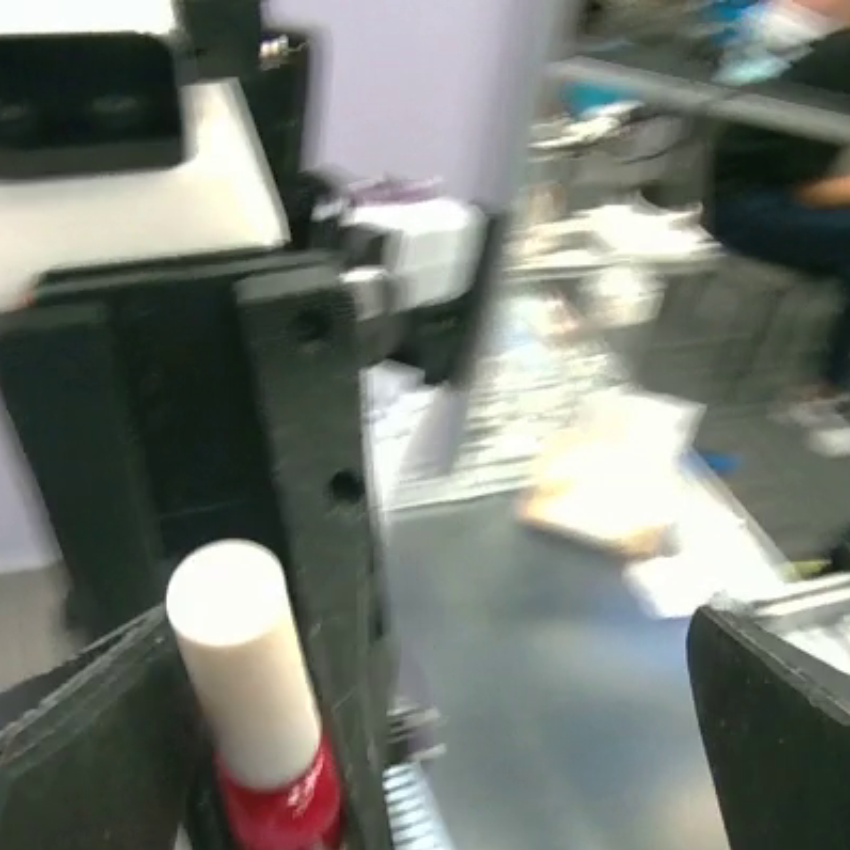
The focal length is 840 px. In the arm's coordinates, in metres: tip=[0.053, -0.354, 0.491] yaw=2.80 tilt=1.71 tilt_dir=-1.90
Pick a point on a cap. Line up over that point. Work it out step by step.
Cap: at (238, 652)
Where the gripper would land: below the picture
Offset right in the picture ≈ -0.030 m
Offset up in the picture ≈ -0.032 m (as if seen from straight overhead; perspective puts the point's pixel above the landing spot)
Picture right, in the arm's axes = (cos(yaw), sin(yaw)) = (cos(2.80), sin(2.80)) = (-0.942, 0.335)
Picture up, in the arm's axes = (-sin(yaw), cos(yaw)) = (-0.335, -0.942)
Move = offset right × picture right + offset up × picture up = -0.030 × (-0.942, 0.335) + (-0.032) × (-0.335, -0.942) = (0.039, 0.020) m
Goal = tip + move = (0.053, -0.354) + (0.039, 0.020) = (0.092, -0.334) m
Distance to move = √(0.039² + 0.020²) = 0.044 m
Lined up already (within 0.02 m)? 0.044 ≥ 0.02, so no
